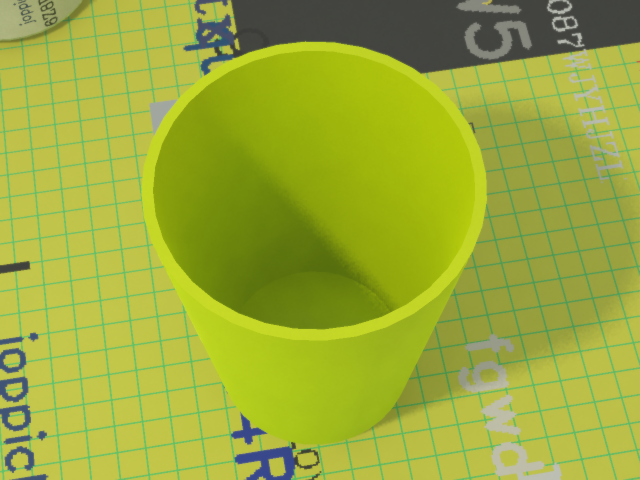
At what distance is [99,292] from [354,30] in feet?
0.452

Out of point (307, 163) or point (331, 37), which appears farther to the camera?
point (331, 37)

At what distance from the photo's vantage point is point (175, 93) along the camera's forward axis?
51.4cm

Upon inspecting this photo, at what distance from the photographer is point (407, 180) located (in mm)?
416

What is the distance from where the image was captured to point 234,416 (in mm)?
456

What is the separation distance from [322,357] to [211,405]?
0.106 metres

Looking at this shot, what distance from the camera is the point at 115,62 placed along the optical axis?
0.520m

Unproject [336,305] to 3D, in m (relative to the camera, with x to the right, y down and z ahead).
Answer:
(0.005, 0.022, 0.470)

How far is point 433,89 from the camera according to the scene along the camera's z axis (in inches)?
15.04

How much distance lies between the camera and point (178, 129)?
381 mm

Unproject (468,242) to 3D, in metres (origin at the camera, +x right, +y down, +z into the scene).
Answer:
(0.037, 0.001, 0.360)

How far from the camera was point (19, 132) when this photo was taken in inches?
19.93

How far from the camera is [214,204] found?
1.376 ft

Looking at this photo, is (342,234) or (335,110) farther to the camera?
(342,234)

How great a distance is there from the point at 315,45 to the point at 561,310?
0.140 meters

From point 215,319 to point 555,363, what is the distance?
0.151 m

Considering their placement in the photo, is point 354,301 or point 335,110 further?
point 354,301
